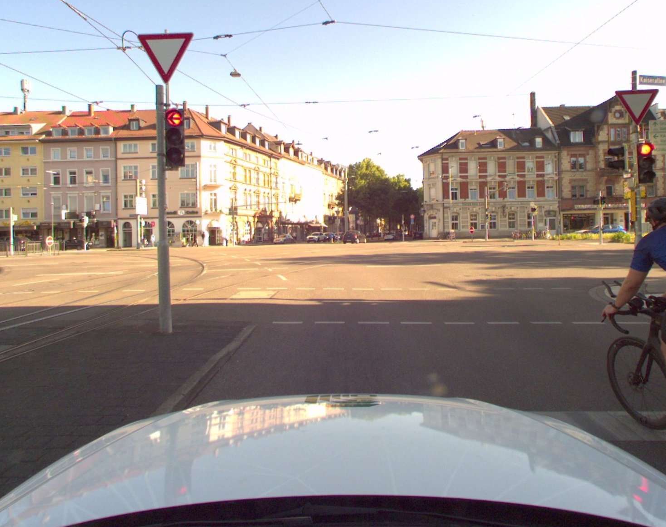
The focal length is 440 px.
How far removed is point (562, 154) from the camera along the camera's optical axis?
55997mm

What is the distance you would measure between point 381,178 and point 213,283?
195 ft

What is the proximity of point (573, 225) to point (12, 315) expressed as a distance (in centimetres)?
6704

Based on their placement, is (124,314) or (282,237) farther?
(282,237)

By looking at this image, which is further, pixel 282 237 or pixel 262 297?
pixel 282 237

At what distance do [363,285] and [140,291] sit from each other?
18.0 feet

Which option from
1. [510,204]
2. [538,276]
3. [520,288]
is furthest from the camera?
[510,204]

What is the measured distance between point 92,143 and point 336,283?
57872mm

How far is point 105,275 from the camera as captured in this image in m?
15.3

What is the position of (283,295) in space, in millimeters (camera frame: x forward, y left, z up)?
(9550, 1027, -663)

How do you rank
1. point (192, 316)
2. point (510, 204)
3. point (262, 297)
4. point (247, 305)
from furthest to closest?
point (510, 204) > point (262, 297) > point (247, 305) > point (192, 316)

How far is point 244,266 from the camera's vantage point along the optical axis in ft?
56.7

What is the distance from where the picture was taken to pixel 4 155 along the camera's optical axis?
57.9 metres

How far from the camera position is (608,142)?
55.2m

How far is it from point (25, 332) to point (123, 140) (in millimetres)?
58304

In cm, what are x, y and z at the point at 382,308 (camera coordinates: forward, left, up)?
(823, -93, -80)

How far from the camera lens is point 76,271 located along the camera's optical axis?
56.6 feet

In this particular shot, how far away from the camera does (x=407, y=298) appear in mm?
9261

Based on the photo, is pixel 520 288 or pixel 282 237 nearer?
pixel 520 288

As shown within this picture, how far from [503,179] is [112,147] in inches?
2027

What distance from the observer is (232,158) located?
61.1m

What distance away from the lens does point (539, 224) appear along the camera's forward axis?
56799mm

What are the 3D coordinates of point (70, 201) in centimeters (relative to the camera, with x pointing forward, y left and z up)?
(5824, 3466, 817)
